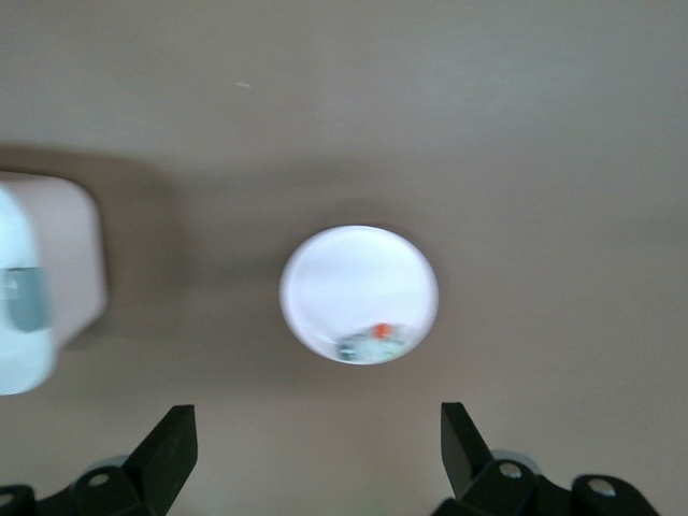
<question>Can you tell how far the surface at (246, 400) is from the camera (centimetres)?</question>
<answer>around 59.3 centimetres</answer>
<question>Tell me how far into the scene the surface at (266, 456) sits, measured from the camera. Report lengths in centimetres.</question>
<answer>around 62.1 centimetres</answer>
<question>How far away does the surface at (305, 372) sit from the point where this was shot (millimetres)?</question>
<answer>around 570 millimetres</answer>
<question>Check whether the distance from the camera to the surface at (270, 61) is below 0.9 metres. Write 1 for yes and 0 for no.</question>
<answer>1</answer>
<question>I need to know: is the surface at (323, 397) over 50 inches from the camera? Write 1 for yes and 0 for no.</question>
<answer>0</answer>
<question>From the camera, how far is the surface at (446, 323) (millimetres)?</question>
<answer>around 529 millimetres</answer>
